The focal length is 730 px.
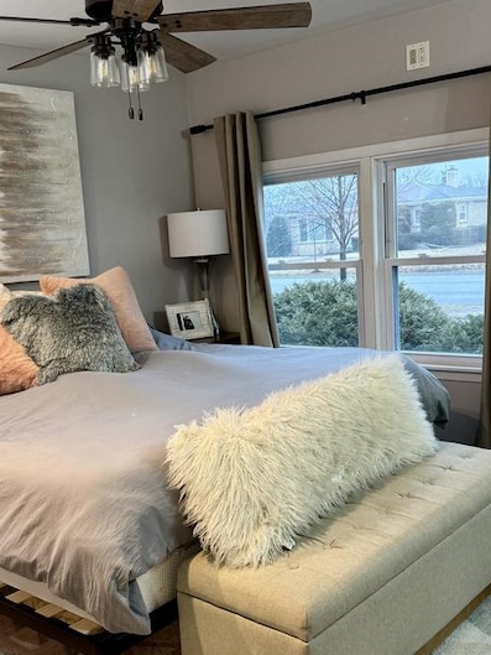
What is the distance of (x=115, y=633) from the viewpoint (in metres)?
1.82

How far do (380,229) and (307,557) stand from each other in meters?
2.53

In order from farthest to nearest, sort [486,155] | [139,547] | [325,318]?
1. [325,318]
2. [486,155]
3. [139,547]

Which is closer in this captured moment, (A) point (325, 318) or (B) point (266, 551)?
(B) point (266, 551)

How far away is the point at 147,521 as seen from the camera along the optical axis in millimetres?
1818

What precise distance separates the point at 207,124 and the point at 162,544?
3.36 metres

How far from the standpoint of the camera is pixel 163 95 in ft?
15.2

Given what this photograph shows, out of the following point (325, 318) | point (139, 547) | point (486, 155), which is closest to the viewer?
point (139, 547)

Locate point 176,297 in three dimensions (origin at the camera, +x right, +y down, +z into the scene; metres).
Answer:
(-0.45, -0.19, 4.75)

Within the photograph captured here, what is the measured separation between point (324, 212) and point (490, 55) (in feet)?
3.97

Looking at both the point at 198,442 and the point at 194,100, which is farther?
the point at 194,100

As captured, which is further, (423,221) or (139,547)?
(423,221)

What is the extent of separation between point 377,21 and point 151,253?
1.84 metres

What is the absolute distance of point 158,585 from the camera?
193 centimetres

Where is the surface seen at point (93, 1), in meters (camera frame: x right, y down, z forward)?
(-0.51, -1.08, 2.49)

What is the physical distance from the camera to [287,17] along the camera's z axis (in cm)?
246

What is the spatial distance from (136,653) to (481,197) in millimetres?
2695

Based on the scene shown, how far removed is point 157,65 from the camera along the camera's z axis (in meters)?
2.56

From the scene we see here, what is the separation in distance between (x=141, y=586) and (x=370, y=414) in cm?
94

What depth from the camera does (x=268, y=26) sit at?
8.40 feet

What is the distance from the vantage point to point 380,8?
3658 millimetres

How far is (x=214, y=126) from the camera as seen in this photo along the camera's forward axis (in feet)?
14.8

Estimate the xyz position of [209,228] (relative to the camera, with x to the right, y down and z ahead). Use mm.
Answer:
(-217, -591, 4426)
